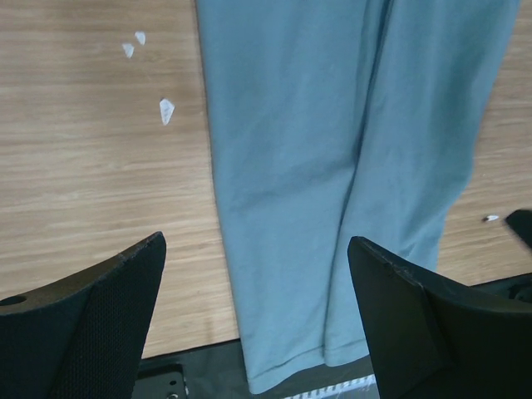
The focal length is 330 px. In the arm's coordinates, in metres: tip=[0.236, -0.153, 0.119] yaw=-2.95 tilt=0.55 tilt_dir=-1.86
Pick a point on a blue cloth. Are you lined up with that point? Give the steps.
Blue cloth: pixel (346, 104)
Going straight down, the gripper lands at: (221, 172)
Gap right in the image ≈ 0.096 m
Gap up in the image ≈ 0.047 m
Image right, in the arm's axes = (cos(yaw), sin(yaw)) = (cos(-2.95), sin(-2.95)) = (-0.982, -0.190)
Image up, in the arm's axes = (-sin(yaw), cos(yaw)) = (0.190, -0.982)
Move = gap right * image right + gap up * image up = 0.096 * (-0.982, -0.190) + 0.047 * (0.190, -0.982) = (-0.085, -0.064) m
Target = tip + move = (0.236, -0.153) + (-0.085, -0.064) = (0.151, -0.217) m
Distance to move = sqrt((-0.085)^2 + (-0.064)^2) = 0.106 m
Lined up (within 0.02 m)? 0.106 >= 0.02, so no
